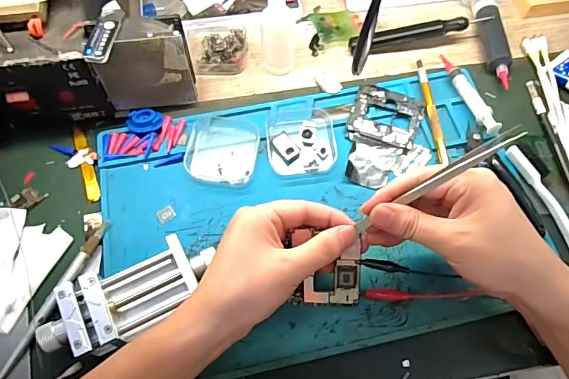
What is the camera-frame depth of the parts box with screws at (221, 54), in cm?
46.2
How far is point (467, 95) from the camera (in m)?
0.424
